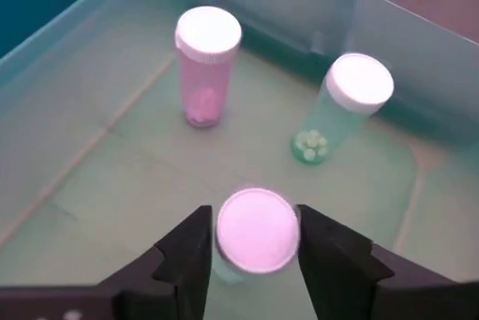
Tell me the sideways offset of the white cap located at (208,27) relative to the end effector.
1.9 cm to the left
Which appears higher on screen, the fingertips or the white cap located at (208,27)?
the white cap located at (208,27)
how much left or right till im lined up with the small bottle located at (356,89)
4.0 cm to the right
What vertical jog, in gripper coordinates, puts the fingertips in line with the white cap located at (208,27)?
6.6 cm up
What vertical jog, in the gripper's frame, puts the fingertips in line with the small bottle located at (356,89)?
4.3 cm up
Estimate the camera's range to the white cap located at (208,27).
12.7 cm
